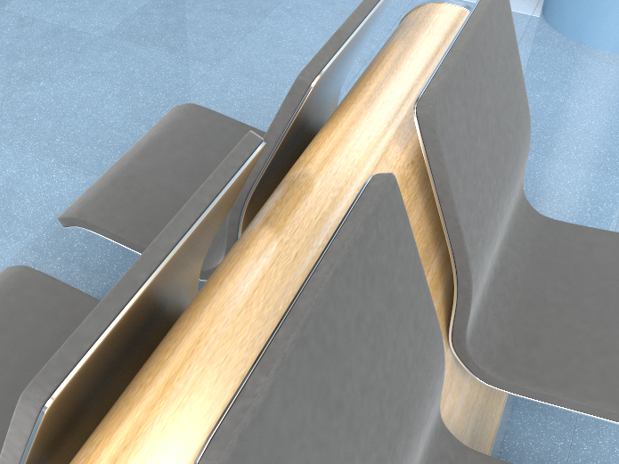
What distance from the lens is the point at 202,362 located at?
91 cm

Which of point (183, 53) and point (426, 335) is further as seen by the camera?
point (183, 53)

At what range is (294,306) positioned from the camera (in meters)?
0.85

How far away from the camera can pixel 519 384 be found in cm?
142

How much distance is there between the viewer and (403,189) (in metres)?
1.23

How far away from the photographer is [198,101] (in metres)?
2.73

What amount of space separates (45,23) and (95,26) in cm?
20

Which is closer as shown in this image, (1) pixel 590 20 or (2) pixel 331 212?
(2) pixel 331 212

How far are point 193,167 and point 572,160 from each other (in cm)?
136

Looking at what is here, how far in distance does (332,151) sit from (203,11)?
86.5 inches

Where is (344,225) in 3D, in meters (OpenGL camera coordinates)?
(0.04, 0.01, -0.95)

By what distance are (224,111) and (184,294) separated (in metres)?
1.49

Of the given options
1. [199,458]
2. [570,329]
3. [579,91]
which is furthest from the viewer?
[579,91]

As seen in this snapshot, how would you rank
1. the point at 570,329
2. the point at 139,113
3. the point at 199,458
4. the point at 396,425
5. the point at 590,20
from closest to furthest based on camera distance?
the point at 199,458 < the point at 396,425 < the point at 570,329 < the point at 139,113 < the point at 590,20

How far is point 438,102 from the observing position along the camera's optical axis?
1170mm

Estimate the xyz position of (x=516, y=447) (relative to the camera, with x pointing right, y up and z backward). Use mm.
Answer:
(457, -477, -1774)

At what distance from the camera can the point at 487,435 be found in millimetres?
1684

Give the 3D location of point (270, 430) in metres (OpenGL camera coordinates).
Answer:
(-0.04, -0.19, -0.77)

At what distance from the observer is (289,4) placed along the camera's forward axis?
10.8 ft

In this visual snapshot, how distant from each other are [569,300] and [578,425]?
41 cm

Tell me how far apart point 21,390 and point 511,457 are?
3.43ft

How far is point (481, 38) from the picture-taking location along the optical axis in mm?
1349

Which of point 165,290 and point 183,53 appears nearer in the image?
point 165,290
